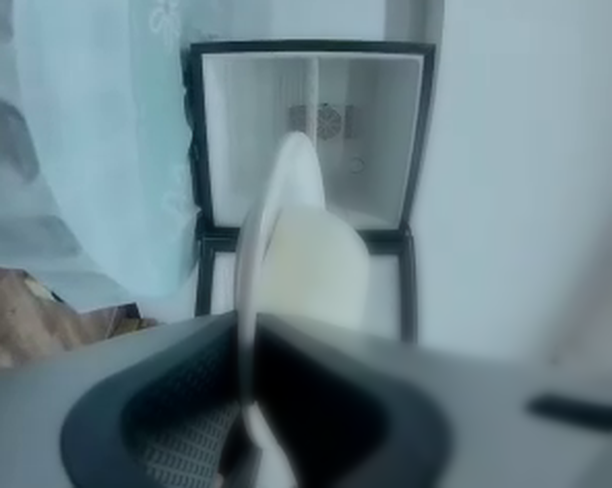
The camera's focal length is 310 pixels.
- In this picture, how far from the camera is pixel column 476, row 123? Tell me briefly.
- Looks like 1064 mm.
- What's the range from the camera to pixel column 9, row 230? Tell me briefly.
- Depth: 255 mm.
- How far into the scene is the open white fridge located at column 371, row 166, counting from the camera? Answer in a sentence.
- It's about 825 mm away.
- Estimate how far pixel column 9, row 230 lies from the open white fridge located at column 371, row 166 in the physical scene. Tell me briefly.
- approx 784 mm
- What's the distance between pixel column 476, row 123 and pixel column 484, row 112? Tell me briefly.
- Looks like 50 mm.
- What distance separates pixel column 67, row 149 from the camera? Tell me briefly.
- 222 mm from the camera.
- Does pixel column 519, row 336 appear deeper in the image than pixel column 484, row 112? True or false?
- True.
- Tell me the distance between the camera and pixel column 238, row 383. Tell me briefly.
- About 115 mm.
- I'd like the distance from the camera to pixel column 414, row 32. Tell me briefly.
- Approximately 937 mm.
